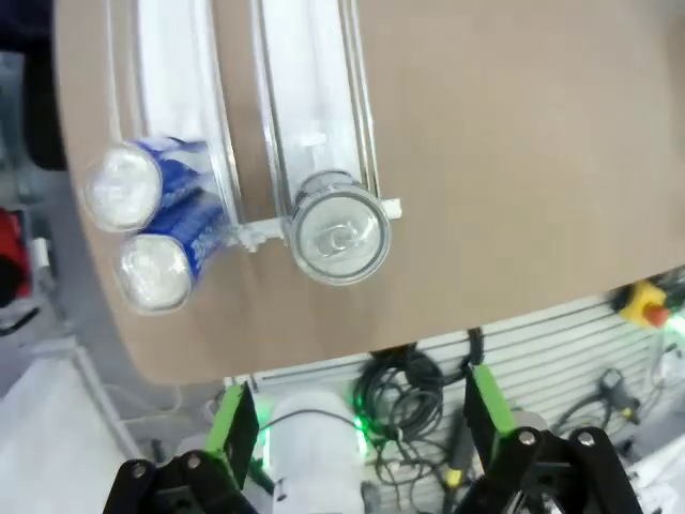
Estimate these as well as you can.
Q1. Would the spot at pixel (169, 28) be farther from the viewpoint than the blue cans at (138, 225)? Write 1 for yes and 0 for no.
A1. 1

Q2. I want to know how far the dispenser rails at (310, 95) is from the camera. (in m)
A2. The dispenser rails at (310, 95) has a depth from the camera of 0.307 m.

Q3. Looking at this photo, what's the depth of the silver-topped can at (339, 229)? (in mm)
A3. The silver-topped can at (339, 229) appears at a camera distance of 205 mm.

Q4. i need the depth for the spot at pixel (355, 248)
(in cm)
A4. The camera sees the spot at pixel (355, 248) at a depth of 21.0 cm.

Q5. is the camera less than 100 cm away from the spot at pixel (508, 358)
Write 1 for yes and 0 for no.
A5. 1

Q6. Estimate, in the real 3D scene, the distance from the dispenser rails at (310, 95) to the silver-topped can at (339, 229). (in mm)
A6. The estimated distance from the silver-topped can at (339, 229) to the dispenser rails at (310, 95) is 168 mm.

